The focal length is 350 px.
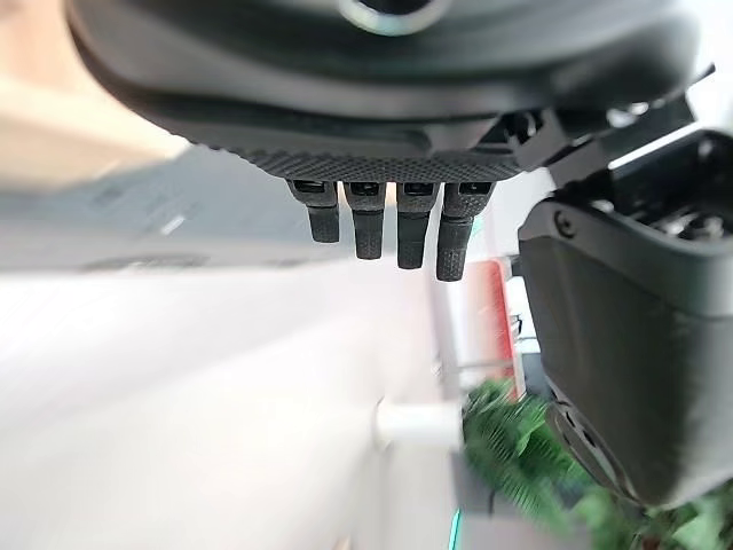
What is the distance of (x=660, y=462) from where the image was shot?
0.066 metres

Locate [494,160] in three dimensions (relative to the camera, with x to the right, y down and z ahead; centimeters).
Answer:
(2.4, -2.7, 7.4)

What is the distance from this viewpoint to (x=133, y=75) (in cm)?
4.6

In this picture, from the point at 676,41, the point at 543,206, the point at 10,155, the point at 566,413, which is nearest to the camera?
the point at 676,41

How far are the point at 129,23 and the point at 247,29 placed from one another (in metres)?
0.014

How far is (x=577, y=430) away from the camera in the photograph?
87 millimetres

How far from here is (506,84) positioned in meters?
0.047

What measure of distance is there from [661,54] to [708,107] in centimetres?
1.8

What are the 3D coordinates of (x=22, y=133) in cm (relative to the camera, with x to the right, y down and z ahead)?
(-18.8, -8.0, 17.7)

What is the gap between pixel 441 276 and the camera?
0.175m

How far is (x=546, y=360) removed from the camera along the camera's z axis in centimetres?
8.4

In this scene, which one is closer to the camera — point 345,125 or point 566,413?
point 345,125

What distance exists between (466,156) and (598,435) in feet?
0.229

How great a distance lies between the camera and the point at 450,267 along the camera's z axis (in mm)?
165

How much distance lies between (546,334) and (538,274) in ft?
0.052

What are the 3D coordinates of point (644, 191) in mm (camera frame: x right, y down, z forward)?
(40, -14, 53)

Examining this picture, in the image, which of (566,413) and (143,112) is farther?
(566,413)

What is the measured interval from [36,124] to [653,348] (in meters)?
0.275

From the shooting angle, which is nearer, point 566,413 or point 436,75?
point 436,75

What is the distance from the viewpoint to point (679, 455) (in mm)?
63

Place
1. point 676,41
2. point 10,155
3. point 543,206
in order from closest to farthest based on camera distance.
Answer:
point 676,41, point 543,206, point 10,155

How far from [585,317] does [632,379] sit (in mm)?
13

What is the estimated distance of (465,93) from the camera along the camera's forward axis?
0.048 m
